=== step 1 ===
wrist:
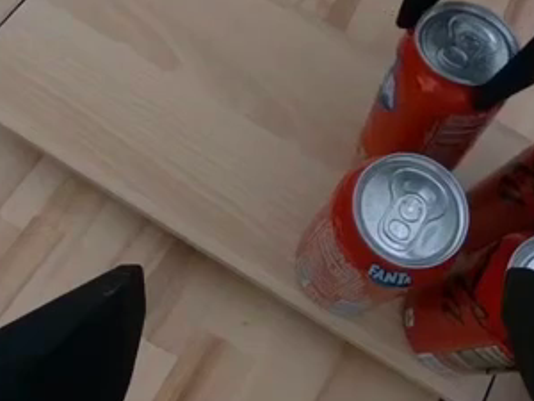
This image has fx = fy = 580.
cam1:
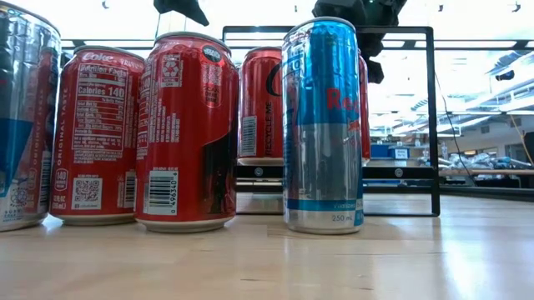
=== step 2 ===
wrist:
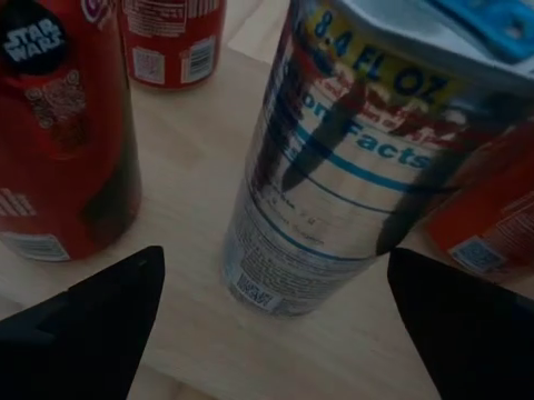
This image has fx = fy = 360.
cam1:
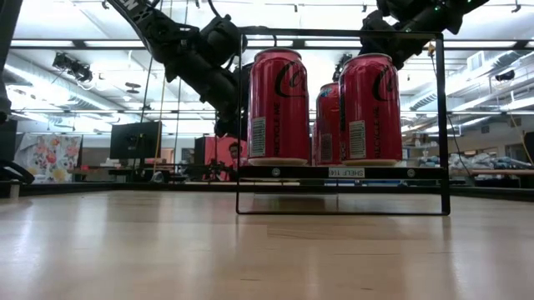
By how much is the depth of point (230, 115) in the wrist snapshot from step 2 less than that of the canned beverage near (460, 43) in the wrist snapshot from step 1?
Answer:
2.7 inches.
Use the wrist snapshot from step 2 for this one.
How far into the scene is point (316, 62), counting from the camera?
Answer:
2.5 inches.
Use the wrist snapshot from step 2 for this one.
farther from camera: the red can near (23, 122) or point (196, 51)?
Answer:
Point (196, 51).
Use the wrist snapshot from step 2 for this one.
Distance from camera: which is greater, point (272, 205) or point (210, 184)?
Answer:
Point (210, 184).
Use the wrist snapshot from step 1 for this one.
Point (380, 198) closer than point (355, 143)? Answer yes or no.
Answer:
Yes.
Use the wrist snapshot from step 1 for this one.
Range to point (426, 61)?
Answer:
11.4 inches.
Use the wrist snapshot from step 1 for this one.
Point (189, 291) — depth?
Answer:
15.8 inches.
